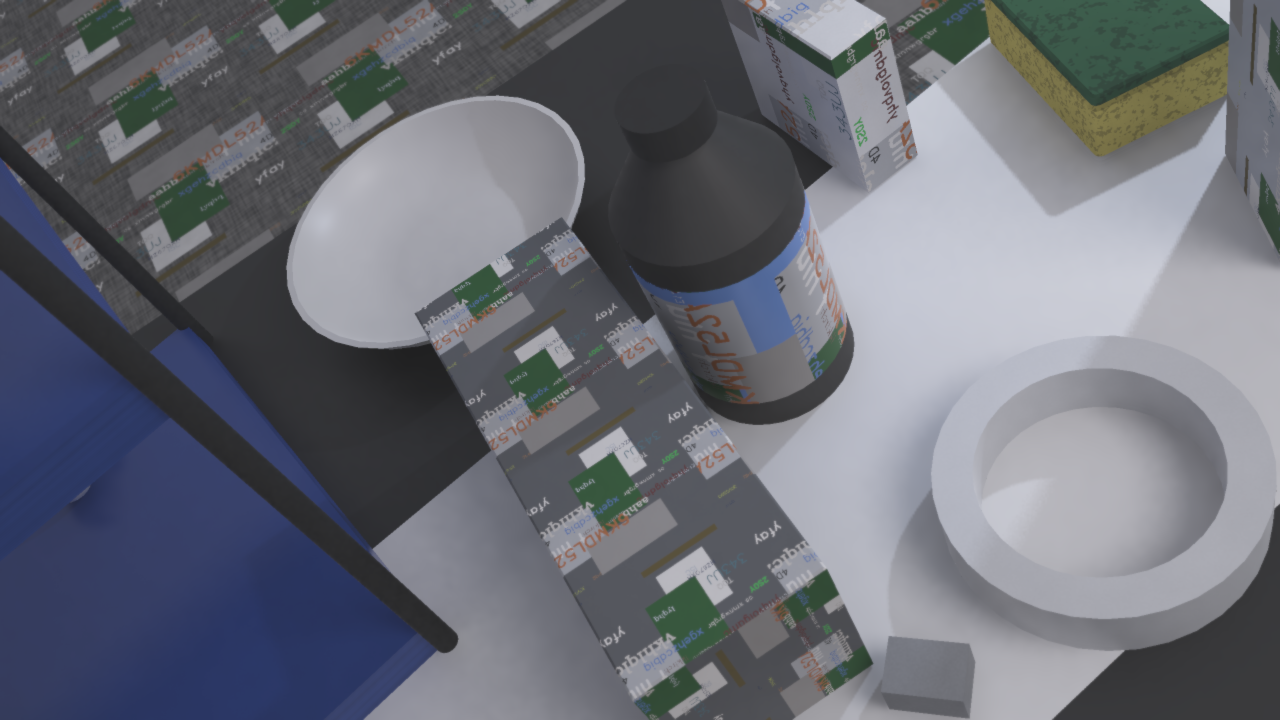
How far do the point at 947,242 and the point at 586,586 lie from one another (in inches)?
8.53

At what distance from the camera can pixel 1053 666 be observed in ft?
1.29

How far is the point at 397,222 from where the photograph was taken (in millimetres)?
613

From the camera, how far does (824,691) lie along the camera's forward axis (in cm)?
40.7

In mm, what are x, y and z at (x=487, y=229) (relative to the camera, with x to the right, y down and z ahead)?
(-71, -61, 590)

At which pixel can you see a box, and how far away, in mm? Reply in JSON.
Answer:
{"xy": [827, 81], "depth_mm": 488}

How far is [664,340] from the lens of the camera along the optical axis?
1.708ft

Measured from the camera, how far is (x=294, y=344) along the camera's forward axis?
1.953 feet

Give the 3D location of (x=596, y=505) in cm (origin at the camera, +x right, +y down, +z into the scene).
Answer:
(-1.4, 4.6, 39.6)

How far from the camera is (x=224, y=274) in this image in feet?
2.11

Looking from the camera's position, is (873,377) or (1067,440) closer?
(1067,440)

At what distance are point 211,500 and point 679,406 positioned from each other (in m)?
0.23

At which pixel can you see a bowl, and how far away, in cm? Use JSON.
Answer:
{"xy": [428, 214], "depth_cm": 61.1}

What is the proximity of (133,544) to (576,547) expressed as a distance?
0.792 ft

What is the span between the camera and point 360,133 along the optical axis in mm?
1999

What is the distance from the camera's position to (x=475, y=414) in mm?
434

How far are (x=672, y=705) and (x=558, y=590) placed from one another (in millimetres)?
110

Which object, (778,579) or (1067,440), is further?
(1067,440)

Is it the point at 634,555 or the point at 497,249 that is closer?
the point at 634,555
